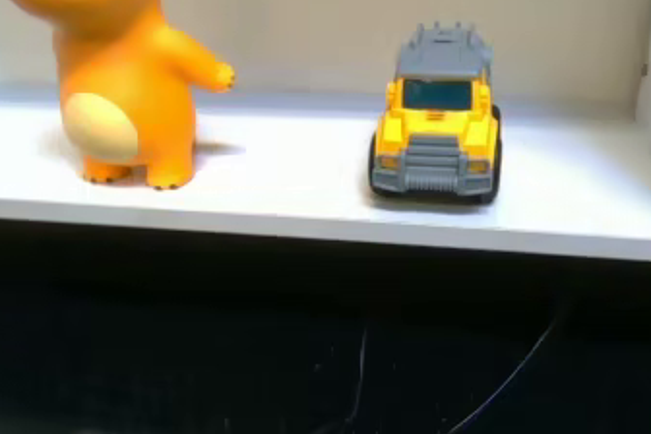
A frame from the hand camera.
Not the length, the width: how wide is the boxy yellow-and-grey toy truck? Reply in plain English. 5.3cm, roughly.
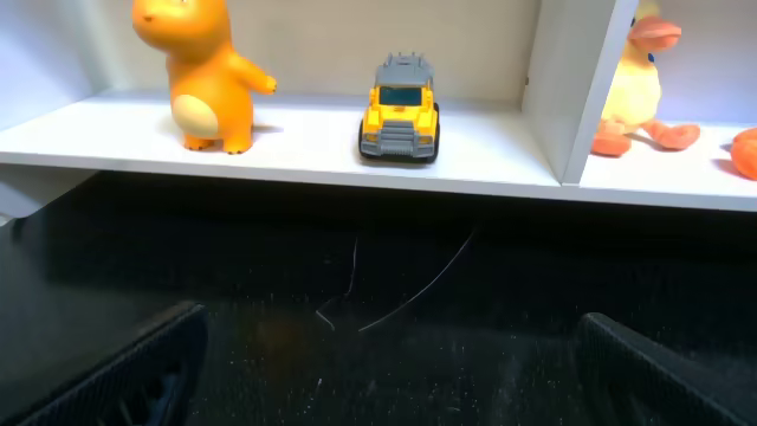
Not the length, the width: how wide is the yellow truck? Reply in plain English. 5.3cm, roughly.
